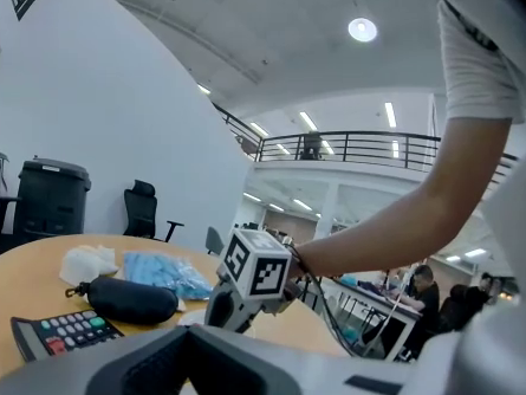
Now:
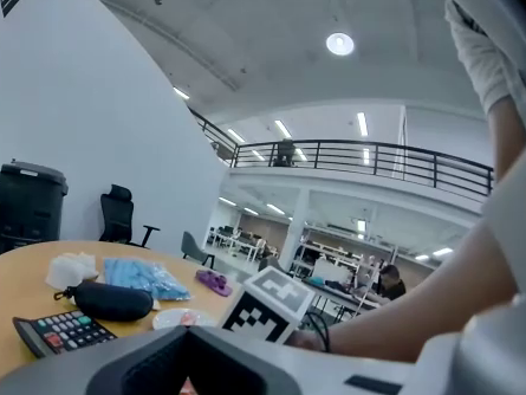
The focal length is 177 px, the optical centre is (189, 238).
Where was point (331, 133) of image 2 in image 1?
[358, 124]
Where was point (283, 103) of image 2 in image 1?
[306, 94]
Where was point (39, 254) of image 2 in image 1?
[53, 247]
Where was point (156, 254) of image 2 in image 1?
[180, 249]
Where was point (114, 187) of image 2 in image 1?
[137, 182]
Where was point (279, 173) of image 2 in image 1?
[306, 166]
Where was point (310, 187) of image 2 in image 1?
[339, 181]
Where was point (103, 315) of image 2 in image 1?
[119, 316]
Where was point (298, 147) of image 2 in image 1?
[325, 139]
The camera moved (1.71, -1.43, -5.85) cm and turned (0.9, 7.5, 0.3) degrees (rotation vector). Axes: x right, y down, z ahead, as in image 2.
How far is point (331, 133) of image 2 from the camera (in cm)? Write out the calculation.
Same point in image 1: (358, 124)
Lens distortion: too large to triangulate
Depth ~ 345.7 cm
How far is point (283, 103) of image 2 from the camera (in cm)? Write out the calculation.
Same point in image 1: (306, 94)
Lens distortion: too large to triangulate
Depth ~ 343.9 cm
